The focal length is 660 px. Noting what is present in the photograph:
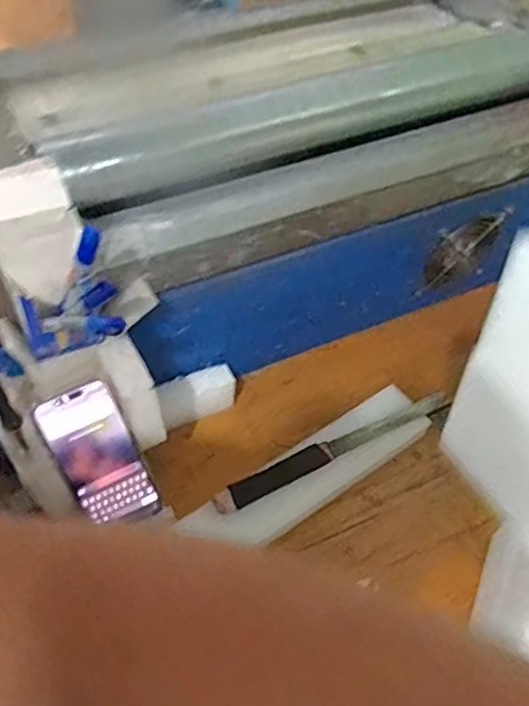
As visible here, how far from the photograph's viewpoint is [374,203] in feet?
2.399

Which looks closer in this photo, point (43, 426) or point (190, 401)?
point (43, 426)

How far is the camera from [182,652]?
0.207 metres

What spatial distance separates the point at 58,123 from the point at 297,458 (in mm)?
413

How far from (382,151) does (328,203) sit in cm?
9.5

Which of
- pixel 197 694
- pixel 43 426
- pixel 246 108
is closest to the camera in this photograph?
pixel 197 694

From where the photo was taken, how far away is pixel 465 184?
2.589 ft

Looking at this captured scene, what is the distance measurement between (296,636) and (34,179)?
0.431 m

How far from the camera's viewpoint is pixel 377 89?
0.754 meters

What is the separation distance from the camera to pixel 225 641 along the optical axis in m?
0.210

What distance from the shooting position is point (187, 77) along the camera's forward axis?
2.440 ft

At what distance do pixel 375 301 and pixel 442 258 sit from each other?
0.099 m

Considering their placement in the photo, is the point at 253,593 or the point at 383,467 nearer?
the point at 253,593

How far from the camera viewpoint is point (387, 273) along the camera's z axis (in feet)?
2.761

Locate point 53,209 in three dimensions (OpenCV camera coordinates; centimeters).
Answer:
(-16.7, -10.9, 53.5)

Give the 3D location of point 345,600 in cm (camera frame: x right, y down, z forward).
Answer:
(2.7, 8.2, 20.8)

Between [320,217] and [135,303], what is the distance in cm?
21.6

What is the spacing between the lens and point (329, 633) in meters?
0.205

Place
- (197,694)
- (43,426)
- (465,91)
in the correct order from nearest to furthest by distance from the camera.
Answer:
(197,694) < (43,426) < (465,91)

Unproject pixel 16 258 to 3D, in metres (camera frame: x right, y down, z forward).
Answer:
(-0.203, -0.075, 0.549)

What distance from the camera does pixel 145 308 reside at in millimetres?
628

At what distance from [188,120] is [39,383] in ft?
0.981
